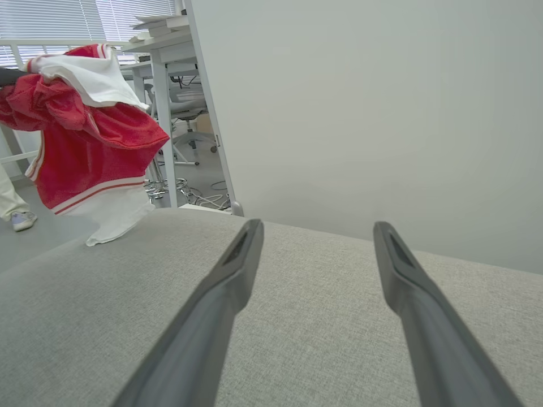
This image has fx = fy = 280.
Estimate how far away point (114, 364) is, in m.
0.238
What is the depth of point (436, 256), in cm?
36.5
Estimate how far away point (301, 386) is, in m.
0.204
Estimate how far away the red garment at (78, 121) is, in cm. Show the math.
Real span ≈ 15.6 cm
Edge pixels: (56, 78), (113, 187)
Span in pixels = √((113 − 56)² + (187 − 78)²) = 123 px
Distance = focal length × real span / span in pixels = 280 × 15.6 / 123 = 35.5 cm
